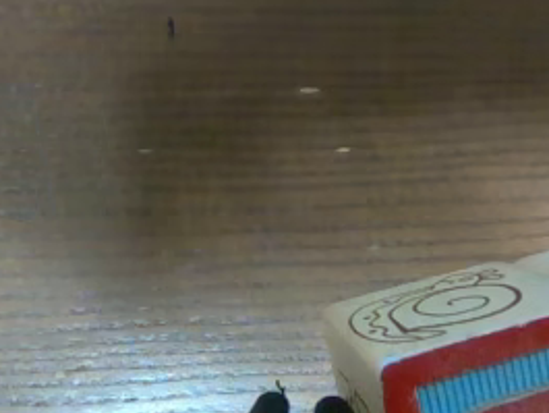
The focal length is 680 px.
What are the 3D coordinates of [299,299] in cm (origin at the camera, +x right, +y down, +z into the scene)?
(0.7, 2.4, 17.3)

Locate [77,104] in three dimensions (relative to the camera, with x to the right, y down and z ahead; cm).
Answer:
(-4.8, -2.5, 16.6)

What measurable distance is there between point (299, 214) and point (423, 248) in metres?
0.034

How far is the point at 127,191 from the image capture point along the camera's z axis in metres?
0.168

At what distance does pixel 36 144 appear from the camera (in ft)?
0.542

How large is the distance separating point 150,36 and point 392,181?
0.072m

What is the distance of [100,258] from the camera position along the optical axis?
0.548 feet

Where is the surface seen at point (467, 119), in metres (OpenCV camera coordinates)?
(0.052, -0.023, 0.178)

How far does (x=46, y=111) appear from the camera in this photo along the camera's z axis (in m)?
0.165

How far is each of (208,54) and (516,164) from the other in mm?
87

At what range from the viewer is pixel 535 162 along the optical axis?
7.11 inches

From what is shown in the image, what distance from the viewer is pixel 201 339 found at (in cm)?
17.0

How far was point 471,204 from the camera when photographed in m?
0.178

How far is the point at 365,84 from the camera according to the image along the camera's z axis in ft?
0.574

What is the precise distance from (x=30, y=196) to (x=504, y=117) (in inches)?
4.88

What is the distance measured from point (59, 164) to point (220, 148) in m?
0.039

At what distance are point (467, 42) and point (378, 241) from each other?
0.193 ft

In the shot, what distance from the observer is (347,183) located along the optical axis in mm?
174
